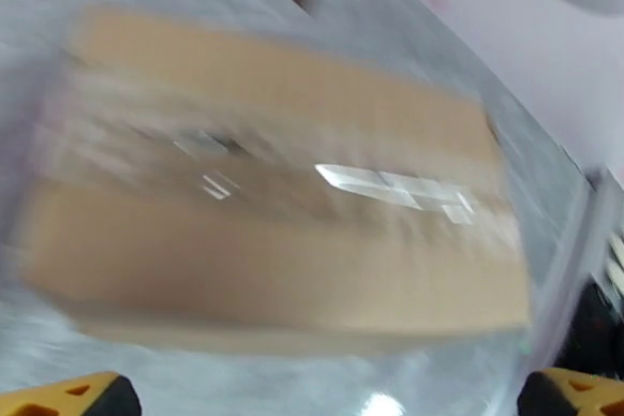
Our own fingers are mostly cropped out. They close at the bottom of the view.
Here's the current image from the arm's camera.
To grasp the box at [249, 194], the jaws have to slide left.
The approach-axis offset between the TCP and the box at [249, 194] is 3.8 in.
